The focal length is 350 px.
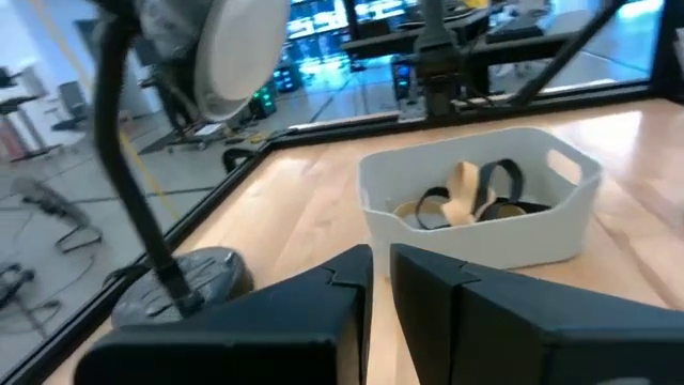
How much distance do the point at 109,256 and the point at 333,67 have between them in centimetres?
310.5

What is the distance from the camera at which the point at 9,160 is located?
376.3 cm

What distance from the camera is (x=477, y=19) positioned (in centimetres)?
113.7

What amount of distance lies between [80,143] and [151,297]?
5144mm

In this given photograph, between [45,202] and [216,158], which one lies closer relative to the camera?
[45,202]

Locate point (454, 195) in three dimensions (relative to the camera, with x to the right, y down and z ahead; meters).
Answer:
(0.119, -0.001, 0.373)

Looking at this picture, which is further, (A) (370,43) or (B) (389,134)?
(A) (370,43)

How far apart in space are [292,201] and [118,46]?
11.68 inches

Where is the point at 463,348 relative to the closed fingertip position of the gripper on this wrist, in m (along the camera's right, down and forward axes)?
(0.009, 0.005, -0.055)

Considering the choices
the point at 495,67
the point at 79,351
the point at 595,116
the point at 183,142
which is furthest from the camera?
the point at 183,142

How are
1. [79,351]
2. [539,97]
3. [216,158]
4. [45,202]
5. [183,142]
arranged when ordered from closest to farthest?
1. [79,351]
2. [539,97]
3. [45,202]
4. [216,158]
5. [183,142]

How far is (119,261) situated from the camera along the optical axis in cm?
218.4

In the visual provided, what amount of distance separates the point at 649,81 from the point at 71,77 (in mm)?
5554

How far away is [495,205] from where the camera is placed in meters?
0.347

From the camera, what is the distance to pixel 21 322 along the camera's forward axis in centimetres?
182.7

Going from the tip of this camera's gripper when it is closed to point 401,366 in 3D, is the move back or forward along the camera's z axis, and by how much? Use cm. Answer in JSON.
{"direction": "forward", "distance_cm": 13.1}

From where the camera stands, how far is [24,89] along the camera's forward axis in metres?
3.859

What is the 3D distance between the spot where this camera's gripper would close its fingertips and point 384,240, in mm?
181

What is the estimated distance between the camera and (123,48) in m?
0.269

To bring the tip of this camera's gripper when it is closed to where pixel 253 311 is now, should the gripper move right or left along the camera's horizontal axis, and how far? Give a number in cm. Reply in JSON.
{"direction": "left", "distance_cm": 2.4}

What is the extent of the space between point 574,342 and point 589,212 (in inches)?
11.71

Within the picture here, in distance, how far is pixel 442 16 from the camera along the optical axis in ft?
2.093

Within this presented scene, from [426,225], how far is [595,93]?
1.578 ft

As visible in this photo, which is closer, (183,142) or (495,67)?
(495,67)

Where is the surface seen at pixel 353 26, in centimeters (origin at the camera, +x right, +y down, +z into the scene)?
(3.1, -61.1, 124.2)

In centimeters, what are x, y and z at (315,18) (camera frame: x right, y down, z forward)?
(-33.6, -206.0, 400.4)

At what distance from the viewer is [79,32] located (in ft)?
14.188
